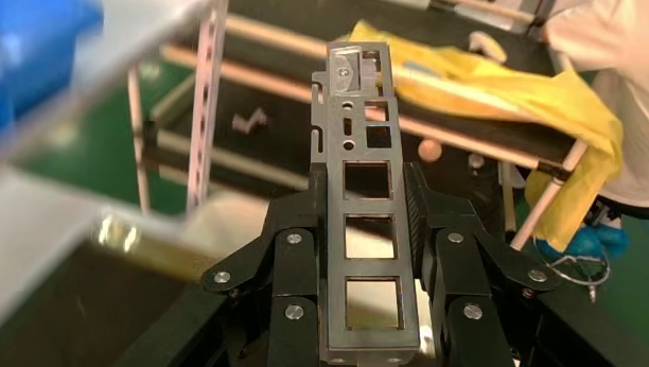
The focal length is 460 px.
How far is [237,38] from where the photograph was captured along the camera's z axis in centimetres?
114.1

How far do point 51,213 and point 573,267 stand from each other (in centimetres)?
173.8

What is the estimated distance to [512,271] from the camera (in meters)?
0.11

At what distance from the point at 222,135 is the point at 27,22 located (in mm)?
1212

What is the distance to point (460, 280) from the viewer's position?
0.348 feet

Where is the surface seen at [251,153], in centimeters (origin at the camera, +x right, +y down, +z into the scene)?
(-23.6, -9.9, 151.6)

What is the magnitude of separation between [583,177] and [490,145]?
283mm

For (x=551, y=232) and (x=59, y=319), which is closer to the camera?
(x=59, y=319)

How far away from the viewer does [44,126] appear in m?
0.31

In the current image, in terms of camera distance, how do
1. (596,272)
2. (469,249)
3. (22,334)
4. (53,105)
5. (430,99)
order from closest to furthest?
(469,249) < (53,105) < (22,334) < (430,99) < (596,272)

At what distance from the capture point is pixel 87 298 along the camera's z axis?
0.57 m

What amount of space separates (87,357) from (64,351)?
0.03 m

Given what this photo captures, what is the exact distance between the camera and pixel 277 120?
1625 millimetres

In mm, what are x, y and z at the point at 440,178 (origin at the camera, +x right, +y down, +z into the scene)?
(409, -17, 1612)

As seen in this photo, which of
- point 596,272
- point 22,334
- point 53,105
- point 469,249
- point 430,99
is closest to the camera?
point 469,249

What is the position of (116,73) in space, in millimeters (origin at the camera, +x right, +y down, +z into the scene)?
(-168, -89, 376)

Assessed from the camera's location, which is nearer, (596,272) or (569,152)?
(569,152)

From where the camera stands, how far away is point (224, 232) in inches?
27.45

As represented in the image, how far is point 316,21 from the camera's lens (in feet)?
4.33

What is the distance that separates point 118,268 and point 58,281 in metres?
0.07

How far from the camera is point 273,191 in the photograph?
4.919ft

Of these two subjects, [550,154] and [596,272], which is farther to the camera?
[596,272]

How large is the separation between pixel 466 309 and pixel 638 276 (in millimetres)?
2277
